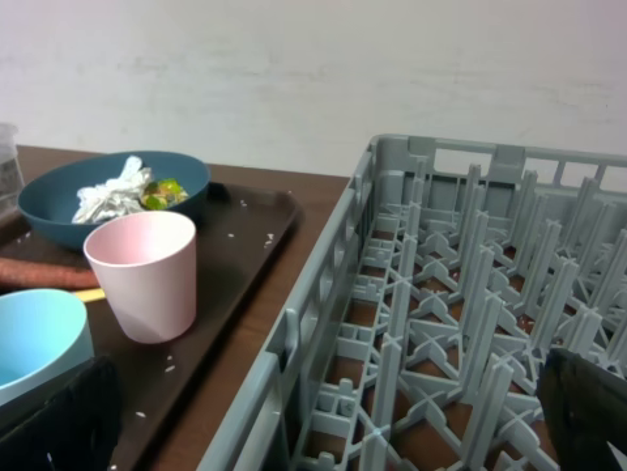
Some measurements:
Question: Is the tool tip left of the large dark brown serving tray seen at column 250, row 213? Answer yes or no.
Answer: No.

Question: Still short of the large dark brown serving tray after the jaws advance 200 millimetres straight ahead? Answer yes or no.
Answer: Yes.

